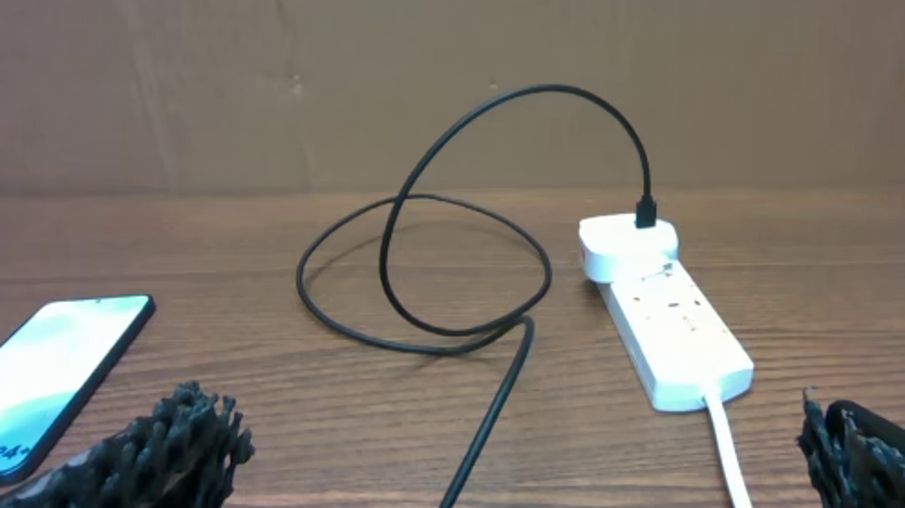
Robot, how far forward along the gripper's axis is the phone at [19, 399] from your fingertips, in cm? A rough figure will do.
19 centimetres
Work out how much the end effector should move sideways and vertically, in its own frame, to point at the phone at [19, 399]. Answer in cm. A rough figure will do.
left by 29 centimetres and down by 17 centimetres
